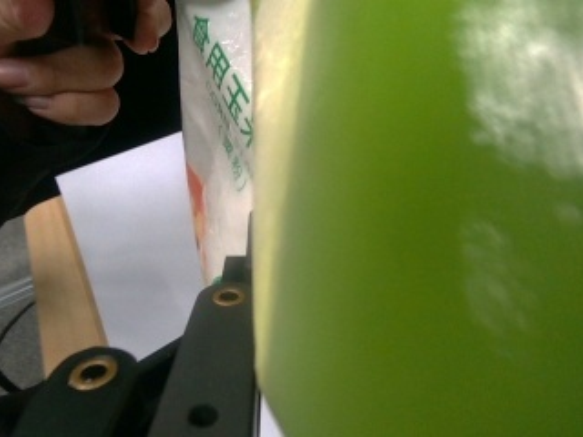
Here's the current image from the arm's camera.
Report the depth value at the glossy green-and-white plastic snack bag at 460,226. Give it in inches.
2.0in from the camera.
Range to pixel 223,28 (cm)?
It's about 10.7cm away.
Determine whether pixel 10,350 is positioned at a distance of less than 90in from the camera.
yes
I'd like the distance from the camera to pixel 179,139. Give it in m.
Around 0.571m.
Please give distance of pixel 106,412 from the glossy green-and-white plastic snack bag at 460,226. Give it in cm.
The distance is about 5.8cm.
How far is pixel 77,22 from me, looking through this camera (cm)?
Approximately 13.4cm.
